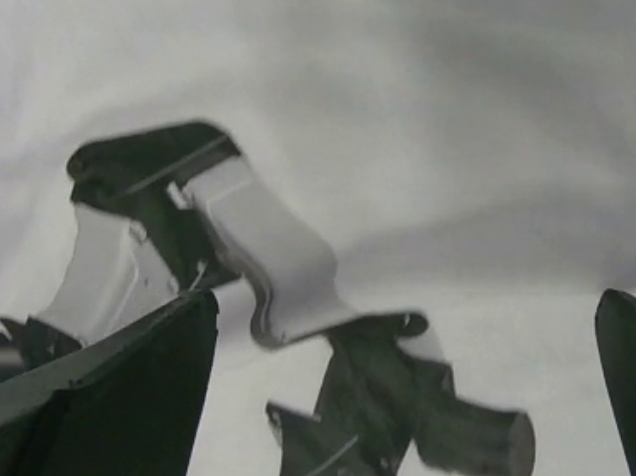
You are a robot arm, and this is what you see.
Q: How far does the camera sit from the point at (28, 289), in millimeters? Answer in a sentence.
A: The point at (28, 289) lies at roughly 305 mm from the camera.
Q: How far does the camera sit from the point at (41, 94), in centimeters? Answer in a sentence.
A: Along the camera's viewing axis, the point at (41, 94) is 23.0 cm out.
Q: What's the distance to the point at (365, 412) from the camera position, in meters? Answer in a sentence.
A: The point at (365, 412) lies at roughly 0.233 m from the camera.
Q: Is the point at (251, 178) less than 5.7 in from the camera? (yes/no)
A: No.
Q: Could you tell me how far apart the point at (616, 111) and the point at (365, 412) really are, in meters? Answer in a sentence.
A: Measured point to point, the point at (616, 111) and the point at (365, 412) are 0.139 m apart.
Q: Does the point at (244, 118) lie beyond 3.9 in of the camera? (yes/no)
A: Yes.
